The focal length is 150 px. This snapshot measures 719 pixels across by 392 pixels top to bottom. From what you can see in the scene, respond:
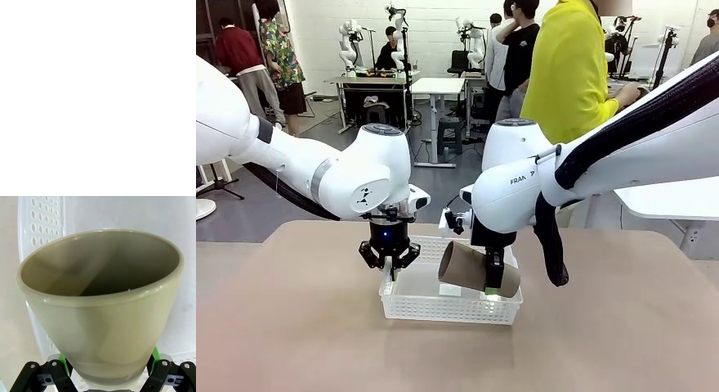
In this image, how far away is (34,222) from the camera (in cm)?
10.9

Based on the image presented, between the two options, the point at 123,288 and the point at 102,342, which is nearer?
the point at 102,342

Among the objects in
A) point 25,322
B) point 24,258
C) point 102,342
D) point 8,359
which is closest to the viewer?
point 102,342

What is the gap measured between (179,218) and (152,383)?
0.612 ft

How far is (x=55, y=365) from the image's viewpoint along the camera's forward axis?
0.09m

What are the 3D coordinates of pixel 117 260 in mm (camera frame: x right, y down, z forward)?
(15, -26, 111)

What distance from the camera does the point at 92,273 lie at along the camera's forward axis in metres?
0.12

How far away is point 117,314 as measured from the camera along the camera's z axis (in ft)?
0.16

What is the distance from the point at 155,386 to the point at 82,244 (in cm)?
10.7

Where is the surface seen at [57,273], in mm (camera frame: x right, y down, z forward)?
(-29, -15, 104)

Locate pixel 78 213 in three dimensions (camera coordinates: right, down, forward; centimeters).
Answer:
(-2.5, -10.2, 16.8)

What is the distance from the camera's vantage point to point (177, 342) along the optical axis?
186 millimetres

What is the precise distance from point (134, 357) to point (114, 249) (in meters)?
0.08

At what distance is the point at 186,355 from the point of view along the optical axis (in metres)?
0.19

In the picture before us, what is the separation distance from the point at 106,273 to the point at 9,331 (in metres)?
0.20

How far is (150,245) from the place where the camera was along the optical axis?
3.62 inches

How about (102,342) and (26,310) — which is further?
(26,310)

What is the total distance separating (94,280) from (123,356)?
2.68 inches

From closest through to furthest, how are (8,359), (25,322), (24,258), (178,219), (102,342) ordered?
(102,342)
(24,258)
(178,219)
(25,322)
(8,359)

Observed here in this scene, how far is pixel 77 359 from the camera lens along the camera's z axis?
0.251 feet

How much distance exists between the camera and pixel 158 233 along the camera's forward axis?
0.532 ft

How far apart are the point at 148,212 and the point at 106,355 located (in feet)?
0.56

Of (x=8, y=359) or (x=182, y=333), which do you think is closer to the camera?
(x=182, y=333)
